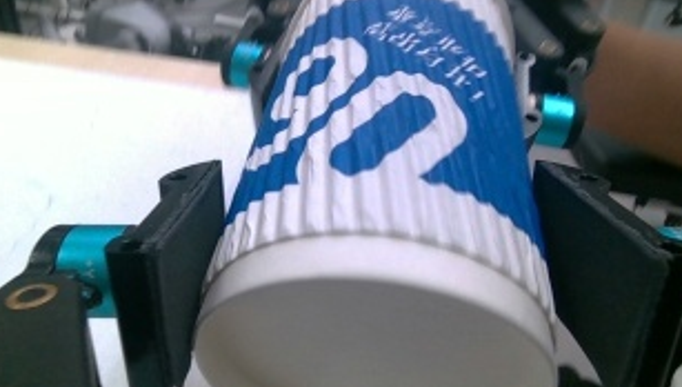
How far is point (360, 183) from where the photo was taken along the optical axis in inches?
3.00

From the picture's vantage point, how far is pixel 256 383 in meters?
0.088

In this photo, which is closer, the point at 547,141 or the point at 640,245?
the point at 640,245

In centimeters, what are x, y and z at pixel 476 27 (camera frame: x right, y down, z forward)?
(3.5, -4.3, 12.4)

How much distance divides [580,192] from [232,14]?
3.009 m

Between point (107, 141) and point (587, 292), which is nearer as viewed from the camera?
point (587, 292)

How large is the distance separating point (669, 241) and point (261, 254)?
0.206 feet

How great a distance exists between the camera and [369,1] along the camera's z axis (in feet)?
0.402

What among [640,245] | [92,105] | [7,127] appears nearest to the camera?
[640,245]

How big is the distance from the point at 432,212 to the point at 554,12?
0.128 m

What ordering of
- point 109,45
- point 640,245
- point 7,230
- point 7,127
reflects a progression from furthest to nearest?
point 109,45, point 7,127, point 7,230, point 640,245

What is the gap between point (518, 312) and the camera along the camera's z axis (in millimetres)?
70

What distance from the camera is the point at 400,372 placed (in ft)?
0.265

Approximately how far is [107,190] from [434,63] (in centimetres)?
30.4

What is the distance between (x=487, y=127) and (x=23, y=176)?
1.158 ft

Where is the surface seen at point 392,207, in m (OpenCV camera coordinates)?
(0.008, 0.002, 0.072)

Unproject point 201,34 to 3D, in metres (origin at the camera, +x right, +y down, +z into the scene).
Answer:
(-0.570, -0.647, 1.945)

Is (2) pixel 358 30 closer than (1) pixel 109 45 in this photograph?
Yes

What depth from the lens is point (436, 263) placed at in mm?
68

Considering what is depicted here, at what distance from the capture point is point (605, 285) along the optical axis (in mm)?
82

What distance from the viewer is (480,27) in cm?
12.6

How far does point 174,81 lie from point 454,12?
43.4 cm

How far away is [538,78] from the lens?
15.8 centimetres
